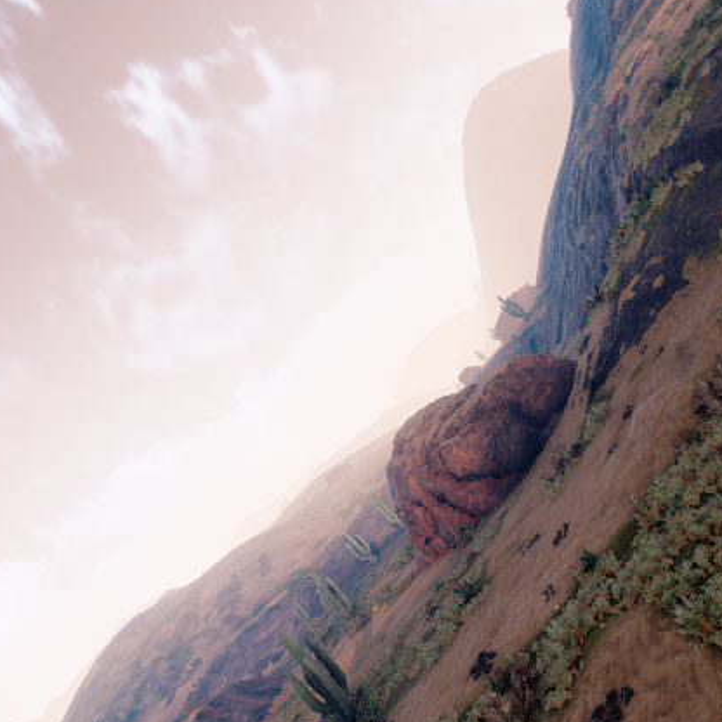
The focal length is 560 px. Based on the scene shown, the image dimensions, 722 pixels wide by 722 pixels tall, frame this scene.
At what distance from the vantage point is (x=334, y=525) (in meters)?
76.2

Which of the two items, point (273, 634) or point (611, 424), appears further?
point (273, 634)

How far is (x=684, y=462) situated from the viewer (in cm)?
938

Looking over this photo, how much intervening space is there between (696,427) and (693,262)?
23.8 feet

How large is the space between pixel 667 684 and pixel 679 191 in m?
15.5

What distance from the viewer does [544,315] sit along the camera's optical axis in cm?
5522

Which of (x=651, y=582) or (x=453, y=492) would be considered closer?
(x=651, y=582)

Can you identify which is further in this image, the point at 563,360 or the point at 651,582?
the point at 563,360

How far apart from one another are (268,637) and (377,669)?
4786cm

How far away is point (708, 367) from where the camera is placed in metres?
10.8

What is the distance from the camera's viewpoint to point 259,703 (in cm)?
3587

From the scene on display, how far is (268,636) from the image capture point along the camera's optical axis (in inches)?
2396

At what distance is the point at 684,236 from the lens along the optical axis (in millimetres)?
15827

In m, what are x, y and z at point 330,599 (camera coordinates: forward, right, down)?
(38.31, -1.91, 15.53)

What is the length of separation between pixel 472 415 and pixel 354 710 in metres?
10.7

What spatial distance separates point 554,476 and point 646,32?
30.1m

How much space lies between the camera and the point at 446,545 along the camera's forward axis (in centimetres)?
2408

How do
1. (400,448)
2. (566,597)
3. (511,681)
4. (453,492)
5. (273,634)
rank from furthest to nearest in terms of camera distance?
(273,634)
(400,448)
(453,492)
(566,597)
(511,681)

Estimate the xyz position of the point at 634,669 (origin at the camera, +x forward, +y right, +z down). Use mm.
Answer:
(6778, 3207, 3553)

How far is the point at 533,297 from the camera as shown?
71747mm

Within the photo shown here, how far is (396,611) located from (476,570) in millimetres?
8495

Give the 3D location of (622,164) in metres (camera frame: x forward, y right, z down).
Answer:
(25.08, 12.30, -9.31)

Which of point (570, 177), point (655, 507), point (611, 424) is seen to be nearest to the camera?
point (655, 507)
